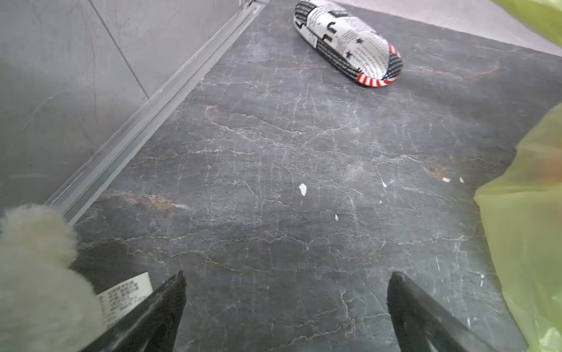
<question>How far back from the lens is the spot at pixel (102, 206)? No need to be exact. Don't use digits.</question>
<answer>Sixteen centimetres</answer>
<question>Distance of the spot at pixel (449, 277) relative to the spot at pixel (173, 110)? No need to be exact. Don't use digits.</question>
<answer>Twenty-seven centimetres</answer>
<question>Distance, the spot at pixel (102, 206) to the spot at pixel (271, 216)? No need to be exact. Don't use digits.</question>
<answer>Thirteen centimetres</answer>
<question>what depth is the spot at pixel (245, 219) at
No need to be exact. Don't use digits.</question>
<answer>Sixteen centimetres</answer>
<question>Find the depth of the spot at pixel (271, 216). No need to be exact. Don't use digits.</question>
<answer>Sixteen centimetres</answer>
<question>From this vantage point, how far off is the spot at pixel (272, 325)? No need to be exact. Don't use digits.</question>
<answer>Thirteen centimetres</answer>
